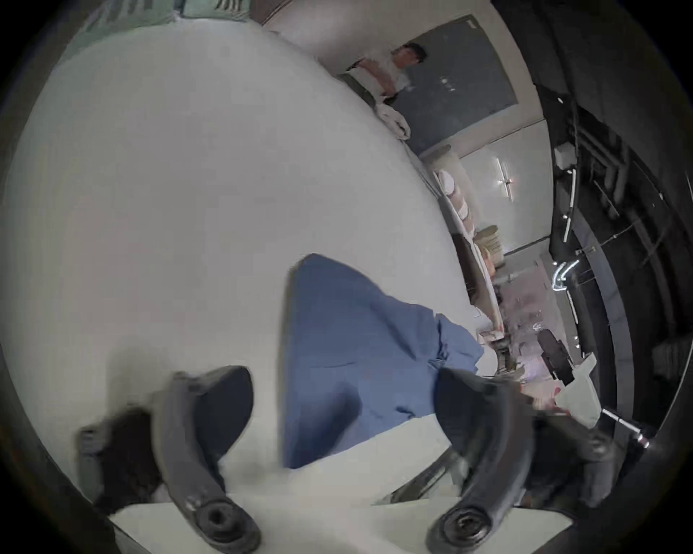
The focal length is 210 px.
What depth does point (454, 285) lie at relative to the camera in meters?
0.63

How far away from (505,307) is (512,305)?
305 mm

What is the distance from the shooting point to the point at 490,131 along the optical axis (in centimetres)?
201.5

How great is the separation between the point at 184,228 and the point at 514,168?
420.6 cm

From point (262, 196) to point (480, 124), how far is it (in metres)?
3.39

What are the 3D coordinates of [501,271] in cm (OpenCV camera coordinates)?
(478.1, -14.8, 522.1)

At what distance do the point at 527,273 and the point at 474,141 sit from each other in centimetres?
563.8

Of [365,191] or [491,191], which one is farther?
[491,191]

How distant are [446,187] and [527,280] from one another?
5.88 metres

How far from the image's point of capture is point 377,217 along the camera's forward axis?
326mm

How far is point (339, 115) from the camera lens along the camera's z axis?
41.4cm

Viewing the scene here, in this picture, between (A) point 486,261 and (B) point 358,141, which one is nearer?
(B) point 358,141

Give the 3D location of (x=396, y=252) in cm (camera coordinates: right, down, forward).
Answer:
(8.2, -4.0, 33.3)

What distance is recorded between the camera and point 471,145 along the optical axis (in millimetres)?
2303

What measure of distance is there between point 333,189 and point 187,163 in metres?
0.18

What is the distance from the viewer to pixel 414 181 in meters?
0.75

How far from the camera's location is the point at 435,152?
2.48 metres

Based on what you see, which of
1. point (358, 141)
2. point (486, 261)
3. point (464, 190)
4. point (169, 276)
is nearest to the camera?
point (169, 276)

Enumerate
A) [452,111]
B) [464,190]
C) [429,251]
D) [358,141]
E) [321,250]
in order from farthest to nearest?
[464,190] → [452,111] → [429,251] → [358,141] → [321,250]

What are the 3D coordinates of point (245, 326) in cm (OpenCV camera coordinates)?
(-6.6, 3.3, 12.0)

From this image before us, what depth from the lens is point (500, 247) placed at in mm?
4146

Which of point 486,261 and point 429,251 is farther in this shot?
point 486,261

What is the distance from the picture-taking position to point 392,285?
283 mm
